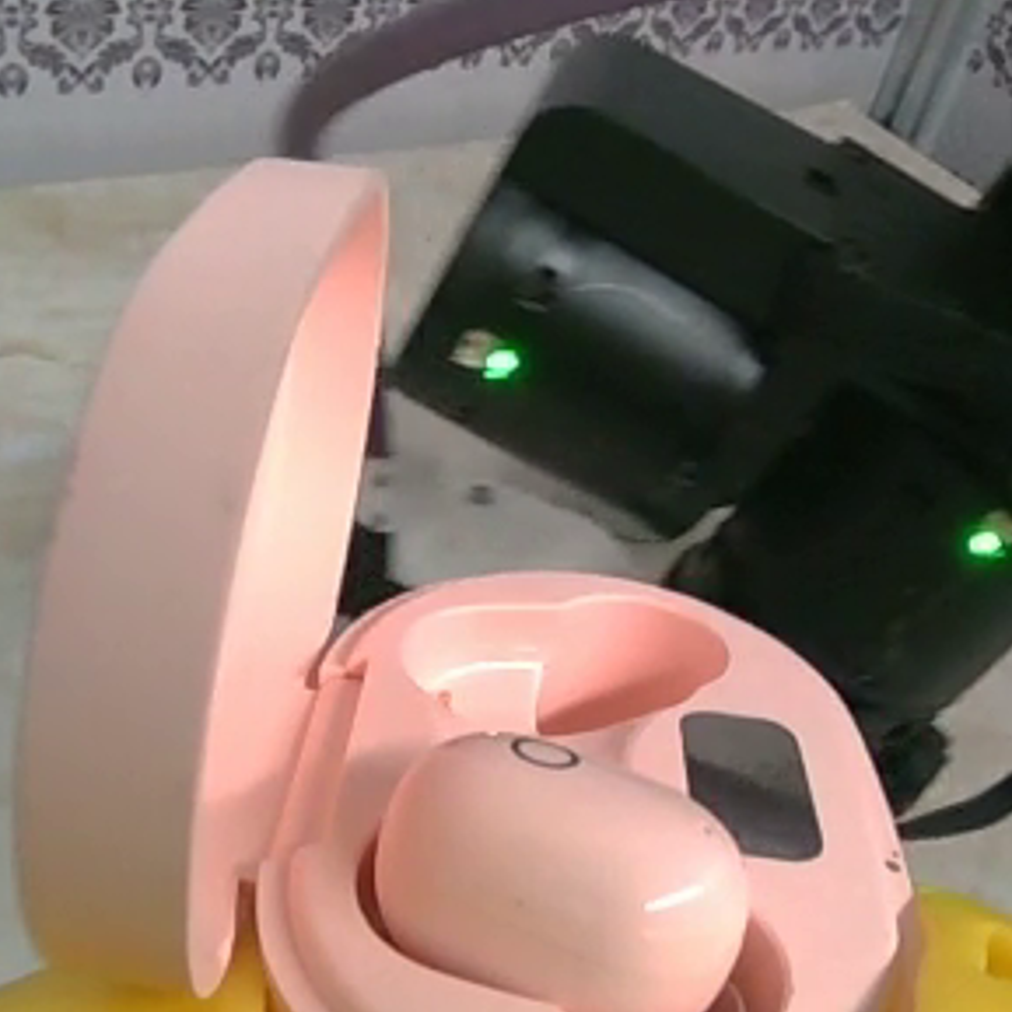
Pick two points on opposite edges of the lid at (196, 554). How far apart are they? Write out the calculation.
Actual span ≈ 4.6 cm
Edge pixels: (113, 973), (275, 163)
Span in the image = sqrt((275 - 113)^2 + (973 - 163)^2) = 826 px
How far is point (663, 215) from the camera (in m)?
0.21
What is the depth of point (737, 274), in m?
0.21
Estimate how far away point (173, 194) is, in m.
0.62
